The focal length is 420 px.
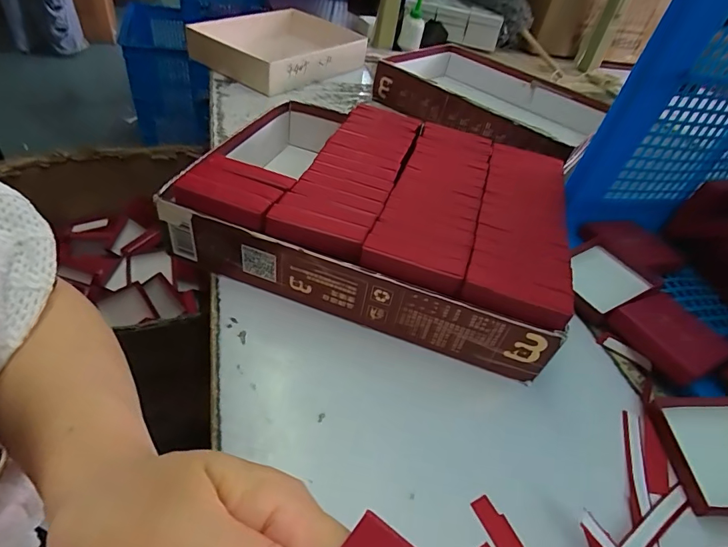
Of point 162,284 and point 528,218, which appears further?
point 162,284

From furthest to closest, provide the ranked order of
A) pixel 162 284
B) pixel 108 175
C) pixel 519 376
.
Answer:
1. pixel 108 175
2. pixel 162 284
3. pixel 519 376

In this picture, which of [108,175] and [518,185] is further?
[108,175]

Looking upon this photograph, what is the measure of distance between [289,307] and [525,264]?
0.226 m

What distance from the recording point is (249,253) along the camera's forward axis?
0.394 m

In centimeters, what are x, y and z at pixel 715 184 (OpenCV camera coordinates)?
(45.0, -11.4, 54.3)

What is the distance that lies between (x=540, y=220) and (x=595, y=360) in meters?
0.146

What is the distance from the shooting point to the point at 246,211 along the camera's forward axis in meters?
0.370

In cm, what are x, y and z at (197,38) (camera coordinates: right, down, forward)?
(-30.3, -42.8, 77.4)

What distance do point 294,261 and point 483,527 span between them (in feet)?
0.832

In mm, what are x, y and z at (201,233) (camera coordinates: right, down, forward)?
(-153, -38, 398)

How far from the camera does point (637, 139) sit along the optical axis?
46.5 centimetres

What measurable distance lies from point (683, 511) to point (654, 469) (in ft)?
0.104

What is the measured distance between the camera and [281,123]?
0.601 metres

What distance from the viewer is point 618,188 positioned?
1.658 feet

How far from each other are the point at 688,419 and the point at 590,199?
0.858 ft

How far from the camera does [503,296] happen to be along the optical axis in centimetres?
33.8

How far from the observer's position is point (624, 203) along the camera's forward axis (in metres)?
0.527

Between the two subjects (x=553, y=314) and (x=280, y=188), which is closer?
(x=553, y=314)

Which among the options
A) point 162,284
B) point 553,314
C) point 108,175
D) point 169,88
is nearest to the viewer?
point 553,314

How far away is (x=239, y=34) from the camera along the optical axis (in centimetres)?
99.3

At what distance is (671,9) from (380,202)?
31.4cm

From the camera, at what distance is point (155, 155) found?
3.109 feet
